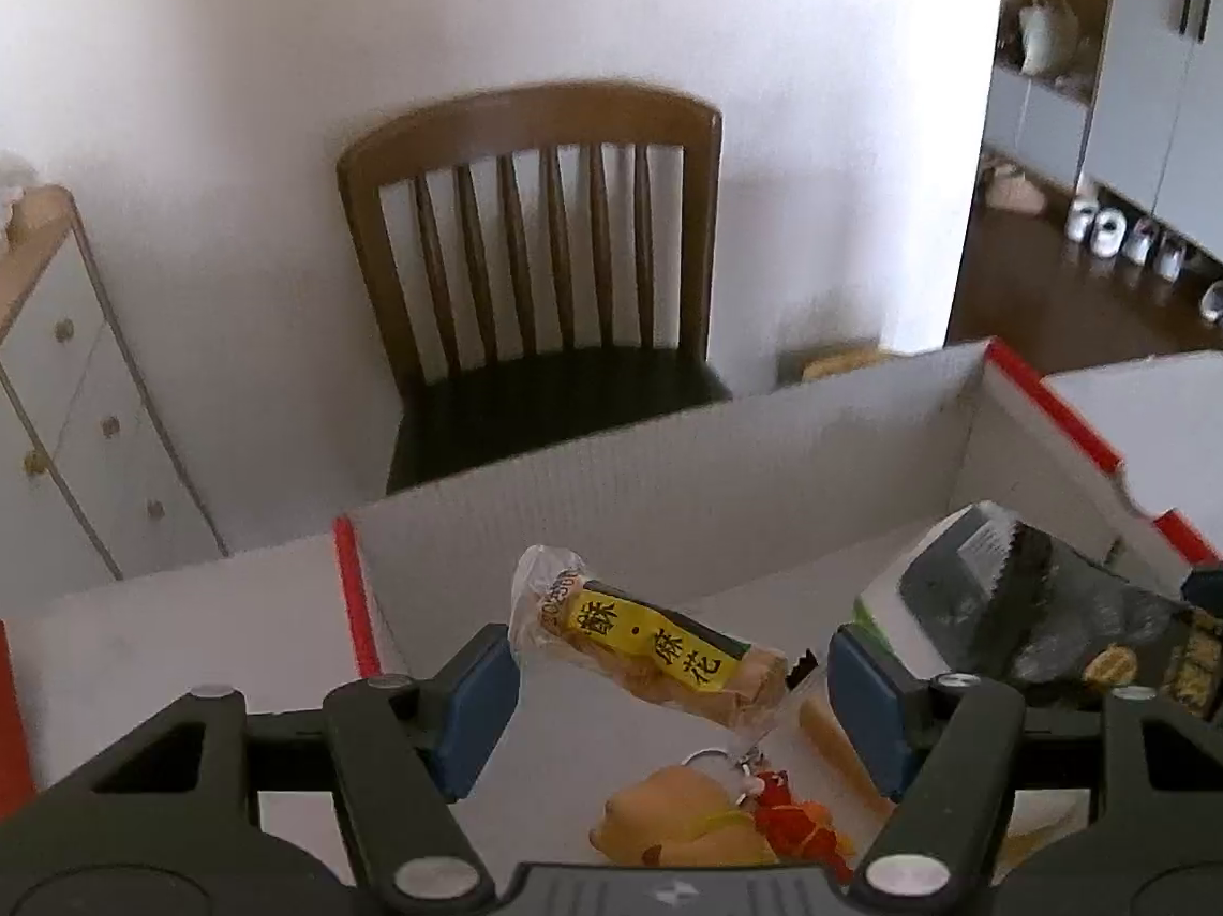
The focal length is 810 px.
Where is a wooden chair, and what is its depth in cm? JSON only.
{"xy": [542, 251], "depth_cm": 99.4}
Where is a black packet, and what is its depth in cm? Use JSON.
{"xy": [1089, 626], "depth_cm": 15.3}
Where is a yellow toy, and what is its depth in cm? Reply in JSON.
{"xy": [682, 819], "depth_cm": 23.6}
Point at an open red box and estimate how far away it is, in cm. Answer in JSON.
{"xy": [671, 486], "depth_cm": 30.6}
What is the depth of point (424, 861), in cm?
6.2
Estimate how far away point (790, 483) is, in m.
0.332
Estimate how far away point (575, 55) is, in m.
0.868
